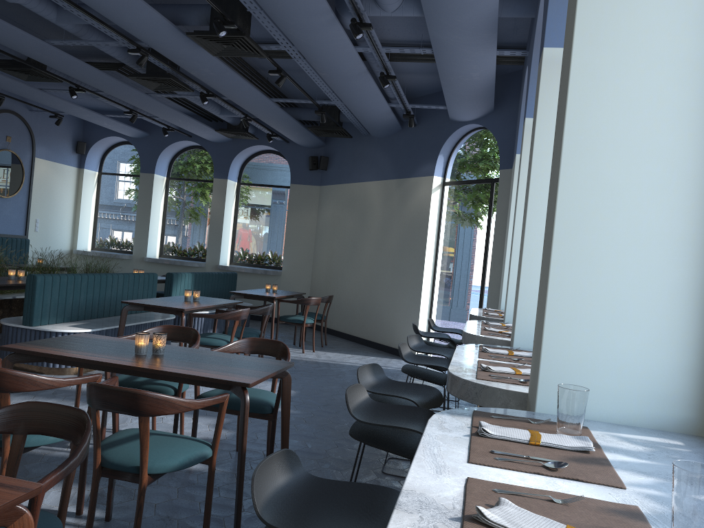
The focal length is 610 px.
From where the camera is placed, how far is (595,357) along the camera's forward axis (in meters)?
1.83

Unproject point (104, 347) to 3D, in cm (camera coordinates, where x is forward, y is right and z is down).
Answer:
(352, -143, 48)

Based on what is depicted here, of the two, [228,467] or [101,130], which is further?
[101,130]

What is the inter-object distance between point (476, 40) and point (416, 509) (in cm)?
496

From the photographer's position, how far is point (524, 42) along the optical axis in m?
6.60

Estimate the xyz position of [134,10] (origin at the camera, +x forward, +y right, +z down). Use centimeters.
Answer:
(543, -194, -226)

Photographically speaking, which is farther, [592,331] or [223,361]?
[223,361]

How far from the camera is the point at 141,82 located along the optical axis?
25.7 ft

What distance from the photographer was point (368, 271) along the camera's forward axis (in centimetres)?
996

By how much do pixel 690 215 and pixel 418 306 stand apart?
7.07m

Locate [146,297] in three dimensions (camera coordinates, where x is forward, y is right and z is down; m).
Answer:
(7.73, -2.60, 0.42)

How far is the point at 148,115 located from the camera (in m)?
11.1

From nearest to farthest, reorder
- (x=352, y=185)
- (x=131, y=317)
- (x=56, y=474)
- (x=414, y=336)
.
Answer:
1. (x=56, y=474)
2. (x=414, y=336)
3. (x=131, y=317)
4. (x=352, y=185)

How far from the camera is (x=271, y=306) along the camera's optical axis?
6.80 metres

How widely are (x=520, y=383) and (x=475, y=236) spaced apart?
20.0 feet

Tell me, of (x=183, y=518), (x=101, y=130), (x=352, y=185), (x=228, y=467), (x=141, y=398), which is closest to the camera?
(x=141, y=398)

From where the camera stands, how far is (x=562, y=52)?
11.1 ft

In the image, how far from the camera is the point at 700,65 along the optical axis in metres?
1.78

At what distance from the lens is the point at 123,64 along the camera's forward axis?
8591 mm

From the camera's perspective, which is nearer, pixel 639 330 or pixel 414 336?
pixel 639 330

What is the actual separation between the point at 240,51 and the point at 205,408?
3.85m

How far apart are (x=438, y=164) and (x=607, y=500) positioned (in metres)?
7.83

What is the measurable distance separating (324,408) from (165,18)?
394cm
